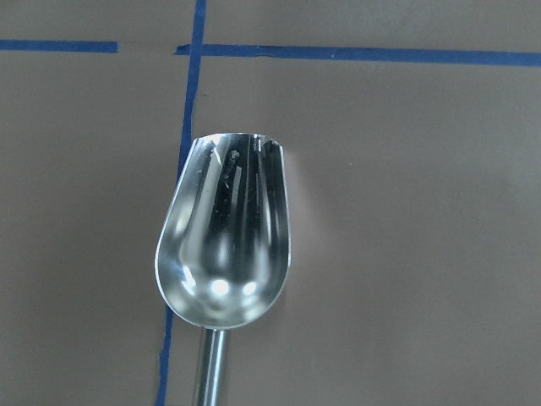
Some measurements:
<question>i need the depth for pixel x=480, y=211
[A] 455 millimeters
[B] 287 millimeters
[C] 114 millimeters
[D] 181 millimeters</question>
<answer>[B] 287 millimeters</answer>
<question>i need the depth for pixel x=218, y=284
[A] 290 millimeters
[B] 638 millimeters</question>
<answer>[A] 290 millimeters</answer>
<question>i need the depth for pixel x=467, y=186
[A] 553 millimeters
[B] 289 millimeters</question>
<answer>[B] 289 millimeters</answer>
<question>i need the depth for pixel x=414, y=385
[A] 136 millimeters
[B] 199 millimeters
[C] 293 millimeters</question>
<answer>[C] 293 millimeters</answer>
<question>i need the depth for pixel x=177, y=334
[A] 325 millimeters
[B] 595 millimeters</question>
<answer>[A] 325 millimeters</answer>
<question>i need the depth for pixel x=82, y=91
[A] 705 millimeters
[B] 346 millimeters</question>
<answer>[B] 346 millimeters</answer>
